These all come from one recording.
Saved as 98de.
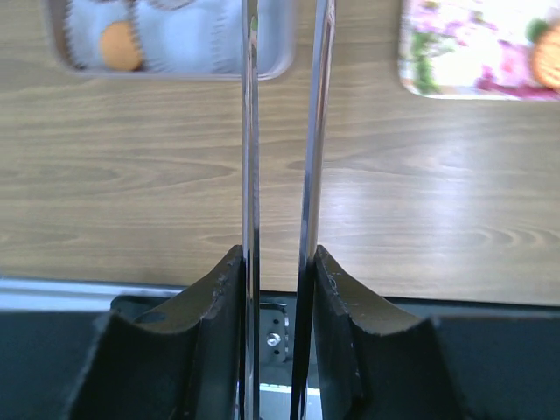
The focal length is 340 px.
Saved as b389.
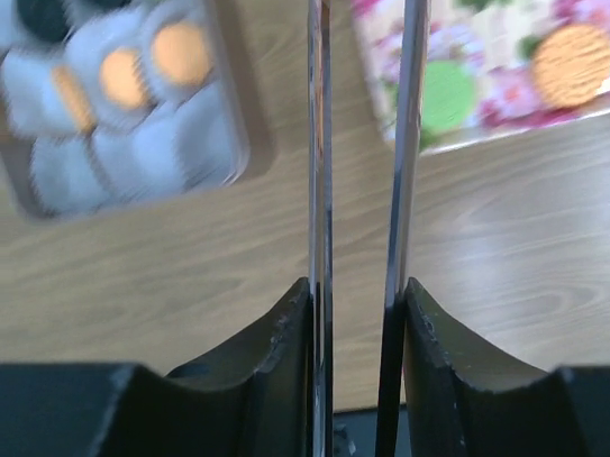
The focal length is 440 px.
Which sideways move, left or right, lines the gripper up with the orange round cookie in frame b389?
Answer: Right.
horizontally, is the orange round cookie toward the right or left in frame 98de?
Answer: Left.
